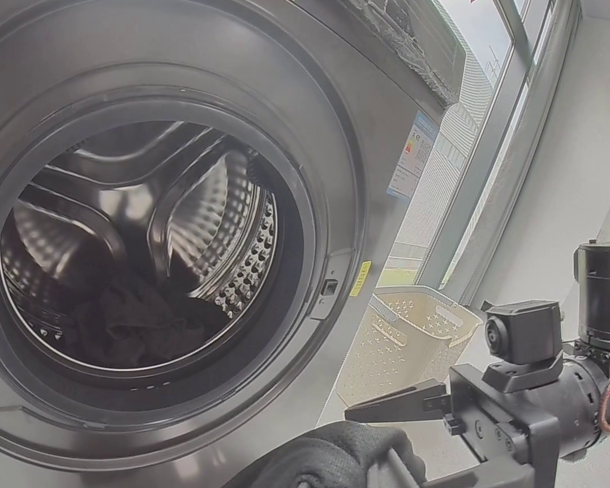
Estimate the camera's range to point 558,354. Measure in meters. 0.117
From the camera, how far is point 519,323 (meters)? 0.122
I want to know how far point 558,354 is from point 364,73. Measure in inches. 11.0
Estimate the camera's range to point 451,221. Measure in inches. 75.1
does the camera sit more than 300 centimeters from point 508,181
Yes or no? No.
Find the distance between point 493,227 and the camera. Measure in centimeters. 189.5
